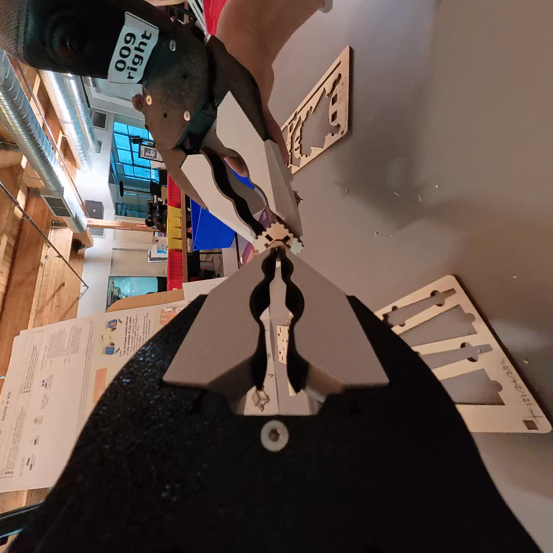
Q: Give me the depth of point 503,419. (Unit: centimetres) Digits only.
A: 12.9
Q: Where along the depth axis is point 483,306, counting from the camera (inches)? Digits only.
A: 5.5
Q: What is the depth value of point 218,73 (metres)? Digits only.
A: 0.149
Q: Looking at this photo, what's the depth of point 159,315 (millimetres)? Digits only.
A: 481
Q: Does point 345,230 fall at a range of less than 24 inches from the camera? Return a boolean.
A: true
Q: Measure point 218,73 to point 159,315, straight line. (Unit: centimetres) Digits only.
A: 44.4
